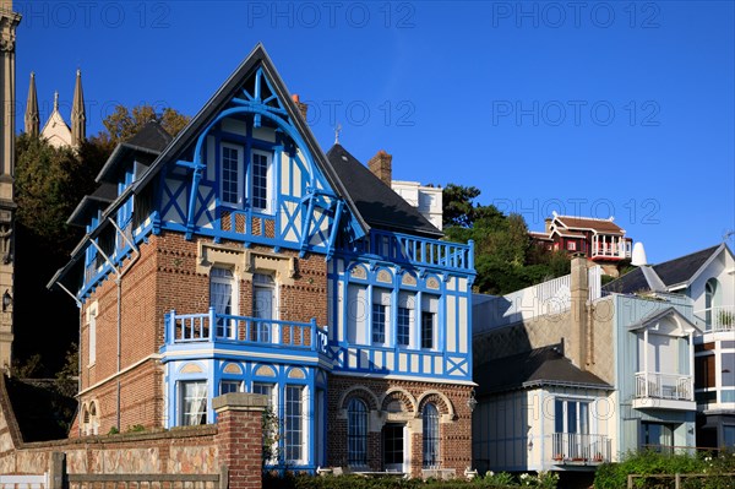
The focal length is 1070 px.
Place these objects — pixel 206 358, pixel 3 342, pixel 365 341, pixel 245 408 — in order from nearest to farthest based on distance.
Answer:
pixel 245 408, pixel 206 358, pixel 365 341, pixel 3 342

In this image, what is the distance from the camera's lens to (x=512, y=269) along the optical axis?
5738 cm

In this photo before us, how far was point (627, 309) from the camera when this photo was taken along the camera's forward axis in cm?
3366

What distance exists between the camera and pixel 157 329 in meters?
24.2

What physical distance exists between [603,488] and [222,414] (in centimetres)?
1930

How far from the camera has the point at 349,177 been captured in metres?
31.6

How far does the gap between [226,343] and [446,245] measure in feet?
28.1

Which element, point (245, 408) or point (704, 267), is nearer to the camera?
point (245, 408)

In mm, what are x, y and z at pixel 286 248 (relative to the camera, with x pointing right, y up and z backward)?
(-2010, -91, -26484)

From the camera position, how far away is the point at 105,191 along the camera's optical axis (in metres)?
29.2

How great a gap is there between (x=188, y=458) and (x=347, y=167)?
17.1 meters

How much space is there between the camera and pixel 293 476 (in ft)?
62.5

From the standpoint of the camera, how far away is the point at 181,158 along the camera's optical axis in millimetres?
24797

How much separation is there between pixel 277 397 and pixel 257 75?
7.57 metres

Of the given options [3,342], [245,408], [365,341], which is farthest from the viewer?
[3,342]

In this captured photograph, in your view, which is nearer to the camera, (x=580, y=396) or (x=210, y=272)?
(x=210, y=272)

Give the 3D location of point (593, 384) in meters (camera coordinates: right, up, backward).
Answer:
(6.86, -4.24, -32.56)

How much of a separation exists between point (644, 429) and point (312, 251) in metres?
13.2

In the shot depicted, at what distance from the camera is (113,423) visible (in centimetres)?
2670

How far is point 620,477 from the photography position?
30.7 m

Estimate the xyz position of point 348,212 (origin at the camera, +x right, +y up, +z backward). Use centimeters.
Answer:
(-48, 81, -2730)

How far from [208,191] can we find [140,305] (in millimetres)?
3145

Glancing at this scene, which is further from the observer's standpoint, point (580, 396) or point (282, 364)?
point (580, 396)
